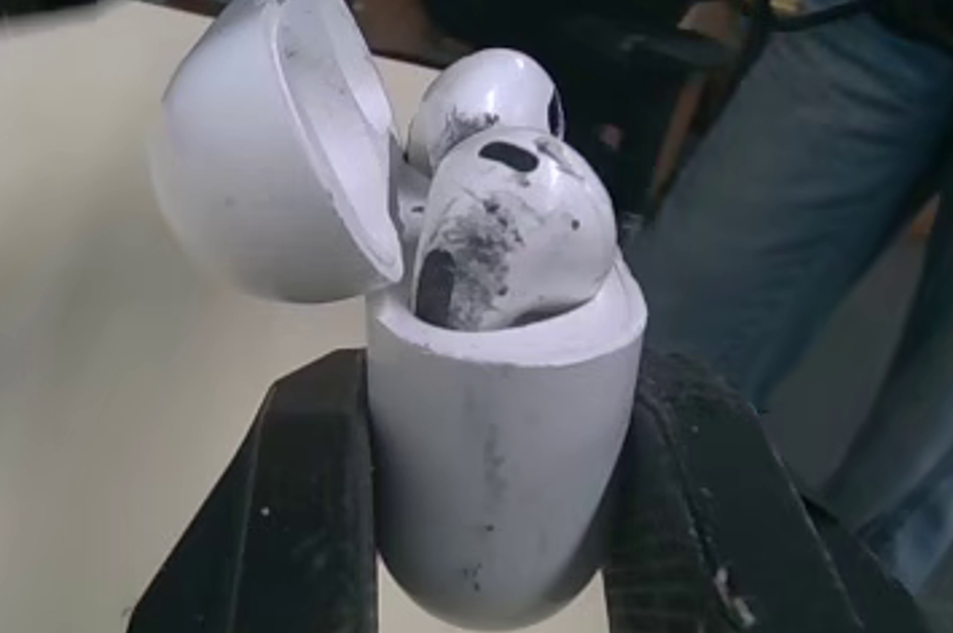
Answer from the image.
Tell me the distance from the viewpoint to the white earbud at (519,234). 0.072 meters
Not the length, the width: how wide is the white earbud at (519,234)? 0.013 meters
